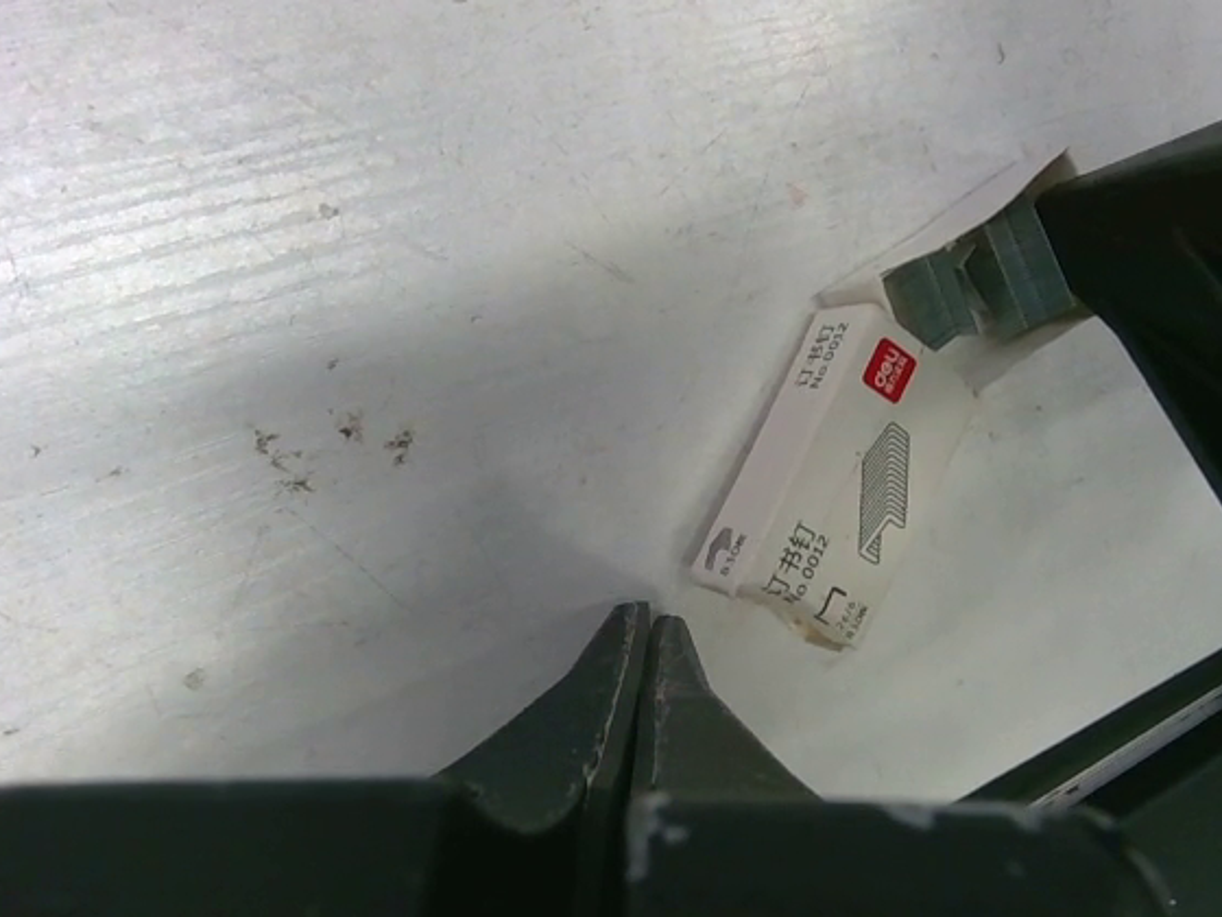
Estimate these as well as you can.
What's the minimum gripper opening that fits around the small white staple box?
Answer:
~3.2 cm
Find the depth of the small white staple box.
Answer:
~14.6 cm
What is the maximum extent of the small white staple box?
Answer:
~5.3 cm
